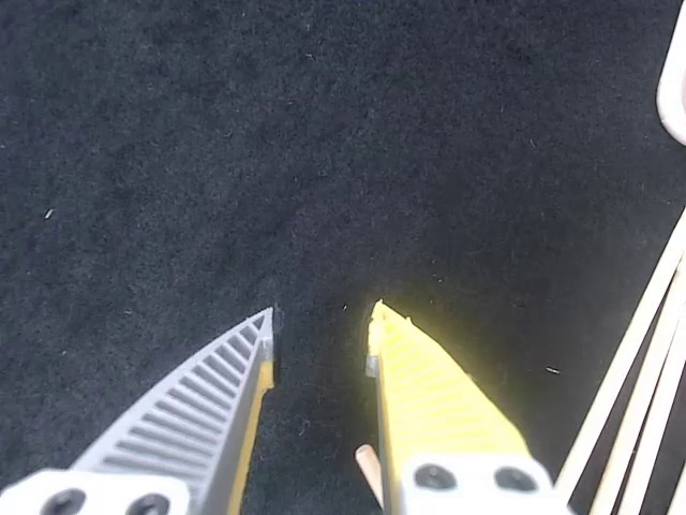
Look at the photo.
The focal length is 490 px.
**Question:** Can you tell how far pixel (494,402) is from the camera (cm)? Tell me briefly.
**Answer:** The image puts pixel (494,402) at a depth of 16.3 cm.

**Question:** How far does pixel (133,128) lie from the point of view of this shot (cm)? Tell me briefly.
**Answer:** The distance between the lens and pixel (133,128) is 15.9 cm.

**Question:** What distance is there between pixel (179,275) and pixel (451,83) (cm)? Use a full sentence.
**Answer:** The real-world distance between pixel (179,275) and pixel (451,83) is approximately 11.5 cm.

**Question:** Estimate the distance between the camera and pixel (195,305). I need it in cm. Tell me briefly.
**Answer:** The scene depth at pixel (195,305) is 15.5 cm.

